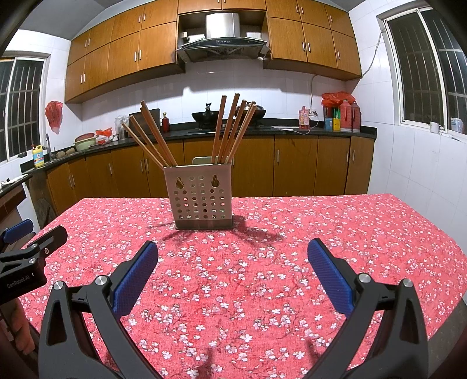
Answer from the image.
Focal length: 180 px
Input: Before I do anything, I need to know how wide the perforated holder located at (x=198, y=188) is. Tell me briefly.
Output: About 12.7 cm, judging by the image.
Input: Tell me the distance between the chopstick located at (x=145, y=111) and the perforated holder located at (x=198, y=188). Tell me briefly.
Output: Looks like 17.6 cm.
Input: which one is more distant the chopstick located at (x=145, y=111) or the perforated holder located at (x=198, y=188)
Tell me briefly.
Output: the perforated holder
